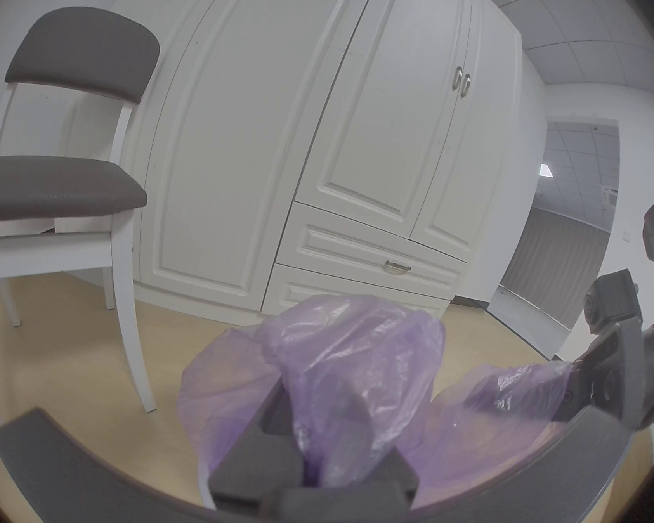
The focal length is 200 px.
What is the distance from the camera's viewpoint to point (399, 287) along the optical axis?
2.353 feet

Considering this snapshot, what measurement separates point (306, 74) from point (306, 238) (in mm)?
438

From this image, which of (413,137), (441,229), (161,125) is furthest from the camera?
(441,229)

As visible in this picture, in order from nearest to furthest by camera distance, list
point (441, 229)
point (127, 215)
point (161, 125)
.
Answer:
point (127, 215) < point (161, 125) < point (441, 229)

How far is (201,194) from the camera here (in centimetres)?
43.7

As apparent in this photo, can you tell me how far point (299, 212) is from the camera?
1.711 ft

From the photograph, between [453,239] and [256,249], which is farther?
[453,239]

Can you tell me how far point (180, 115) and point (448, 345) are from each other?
58.07 inches

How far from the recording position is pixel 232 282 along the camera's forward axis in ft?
1.81

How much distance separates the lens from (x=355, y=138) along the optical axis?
48.1 cm

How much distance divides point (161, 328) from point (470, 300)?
7.980ft

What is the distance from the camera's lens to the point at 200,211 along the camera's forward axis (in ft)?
1.48

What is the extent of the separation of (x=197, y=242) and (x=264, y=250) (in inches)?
7.43

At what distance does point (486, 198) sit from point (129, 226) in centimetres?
103.6

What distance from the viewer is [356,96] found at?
0.43 metres

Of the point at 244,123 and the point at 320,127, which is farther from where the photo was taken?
the point at 320,127

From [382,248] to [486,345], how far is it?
1.24 metres

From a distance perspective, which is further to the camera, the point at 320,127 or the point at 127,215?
the point at 320,127

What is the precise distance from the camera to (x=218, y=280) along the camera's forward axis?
1.769 feet

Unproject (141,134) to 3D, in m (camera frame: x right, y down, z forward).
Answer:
(-0.465, -0.321, 0.325)

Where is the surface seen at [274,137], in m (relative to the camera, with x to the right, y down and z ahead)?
(-0.124, -0.302, 0.431)

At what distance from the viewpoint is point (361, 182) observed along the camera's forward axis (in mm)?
534

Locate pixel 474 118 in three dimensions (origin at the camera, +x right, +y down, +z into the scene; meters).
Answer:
(0.544, -0.505, 0.534)
